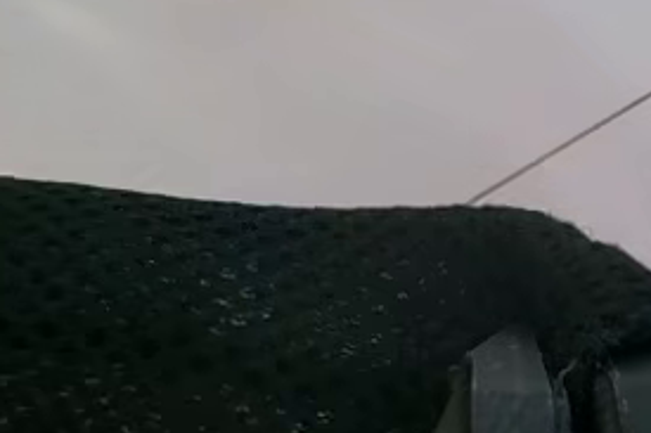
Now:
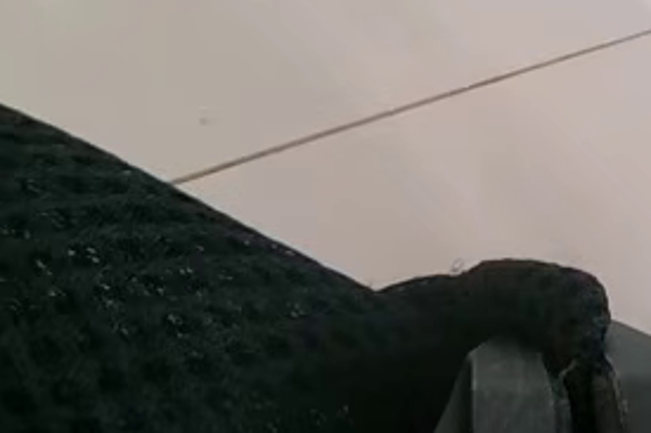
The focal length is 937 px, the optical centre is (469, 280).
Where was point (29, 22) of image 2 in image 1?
[187, 164]
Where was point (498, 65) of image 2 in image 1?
[642, 85]
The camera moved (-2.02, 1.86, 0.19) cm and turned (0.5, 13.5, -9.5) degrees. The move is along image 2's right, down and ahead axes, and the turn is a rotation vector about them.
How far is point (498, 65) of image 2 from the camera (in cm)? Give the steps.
In image 1: (642, 85)
Lens distortion: small
Without the rotation = (642, 85) rotated by (-0.5, -13.5, 9.5) degrees = (449, 110)
Disparity in x = 449 - 498 = -49 px
Pixels from centre = 449 - 469 = -20 px
Depth = (focal length · move right - pixels from centre · move ahead) / disparity = (937 · (-2.02) - (-20) · 0.19) / (-49) = (-1892.74 - (-3.8)) / (-49) = -1888.94 / (-49) = 38.5 cm
